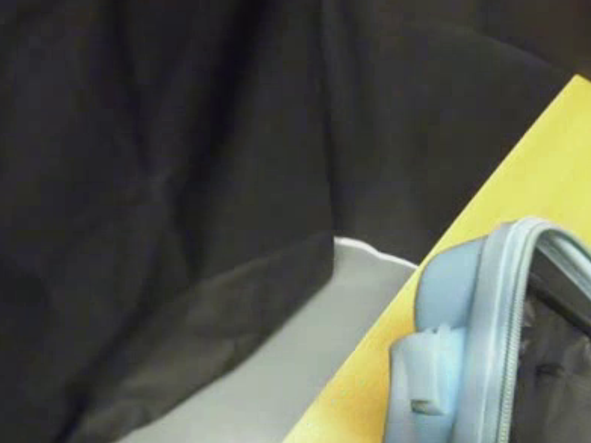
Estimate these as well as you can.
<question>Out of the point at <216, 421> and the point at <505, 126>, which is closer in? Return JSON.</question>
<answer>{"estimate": "point at <505, 126>"}</answer>
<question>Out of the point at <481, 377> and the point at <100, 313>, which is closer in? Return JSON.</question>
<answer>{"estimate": "point at <481, 377>"}</answer>
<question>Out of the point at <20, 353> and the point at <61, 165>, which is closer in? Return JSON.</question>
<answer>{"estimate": "point at <61, 165>"}</answer>
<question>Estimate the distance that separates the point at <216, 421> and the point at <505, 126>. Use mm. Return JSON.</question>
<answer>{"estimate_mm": 895}</answer>
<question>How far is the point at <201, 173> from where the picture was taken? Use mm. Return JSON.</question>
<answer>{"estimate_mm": 730}</answer>
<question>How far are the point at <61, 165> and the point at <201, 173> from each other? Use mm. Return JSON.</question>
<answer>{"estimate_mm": 257}</answer>
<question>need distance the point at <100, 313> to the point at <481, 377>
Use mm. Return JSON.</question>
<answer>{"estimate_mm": 708}</answer>
